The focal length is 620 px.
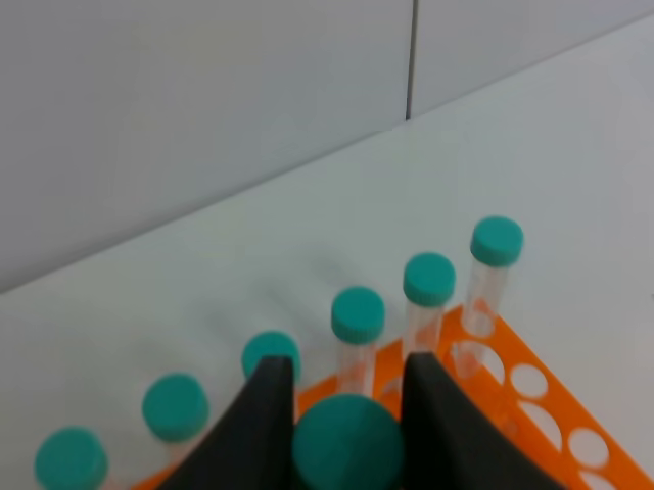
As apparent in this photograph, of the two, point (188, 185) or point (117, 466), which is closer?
point (117, 466)

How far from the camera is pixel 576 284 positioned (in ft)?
1.453

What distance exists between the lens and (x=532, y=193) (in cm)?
51.1

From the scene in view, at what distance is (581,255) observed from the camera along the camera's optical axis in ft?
1.518

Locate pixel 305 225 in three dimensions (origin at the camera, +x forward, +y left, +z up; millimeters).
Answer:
(474, 18, 13)

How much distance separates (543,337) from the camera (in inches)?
16.10

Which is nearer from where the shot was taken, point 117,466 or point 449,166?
point 117,466

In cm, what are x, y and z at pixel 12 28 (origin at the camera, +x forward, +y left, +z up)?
(34.5, 17.4, 11.8)

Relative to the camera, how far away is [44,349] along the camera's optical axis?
0.390 meters

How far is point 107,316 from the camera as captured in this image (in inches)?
16.06

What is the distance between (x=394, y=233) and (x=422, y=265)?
0.204 meters

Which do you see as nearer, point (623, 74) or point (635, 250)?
point (635, 250)

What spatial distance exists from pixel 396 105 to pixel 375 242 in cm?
15.8

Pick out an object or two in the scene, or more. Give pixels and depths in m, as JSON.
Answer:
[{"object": "rack", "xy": [530, 379], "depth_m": 0.373}]

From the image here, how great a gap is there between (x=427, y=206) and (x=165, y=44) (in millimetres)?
228

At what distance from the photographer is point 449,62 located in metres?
0.544

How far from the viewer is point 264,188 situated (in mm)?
502

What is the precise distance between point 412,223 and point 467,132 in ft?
0.451
